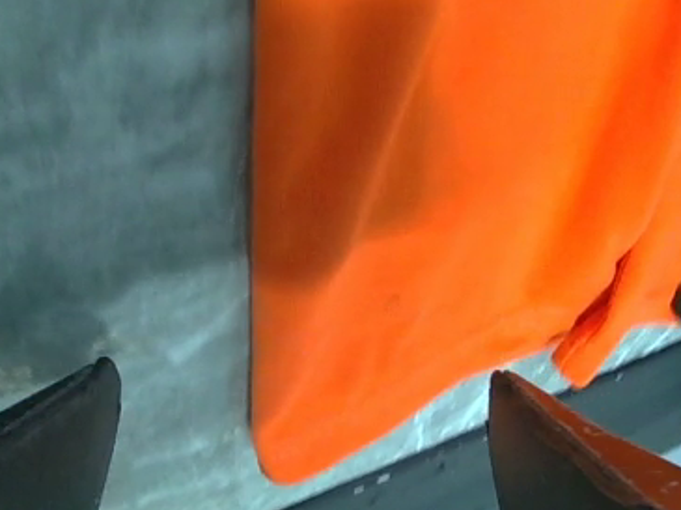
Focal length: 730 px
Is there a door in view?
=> no
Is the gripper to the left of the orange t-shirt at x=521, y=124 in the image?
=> yes
